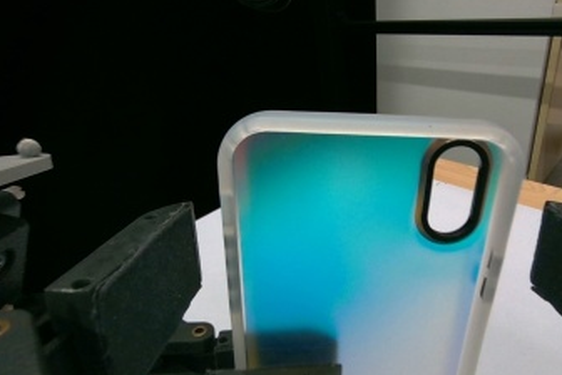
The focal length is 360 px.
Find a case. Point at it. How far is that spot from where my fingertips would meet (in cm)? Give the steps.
Where the fingertips would meet: pixel (362, 213), depth ≈ 11.2 cm
Case: pixel (357, 260), depth ≈ 8.6 cm
Forward = object depth − fingertip depth = 8.6 − 11.2 = -2.6 cm
Right of the fingertips ≈ -0.3 cm
Down from the fingertips ≈ 1.0 cm
Straight-line distance = √(forward² + right² + down²) = √((-2.6)² + (-0.3)² + 1.0²) = 2.8 cm
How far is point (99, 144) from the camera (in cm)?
102.9
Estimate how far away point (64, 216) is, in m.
1.01
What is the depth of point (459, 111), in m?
1.53
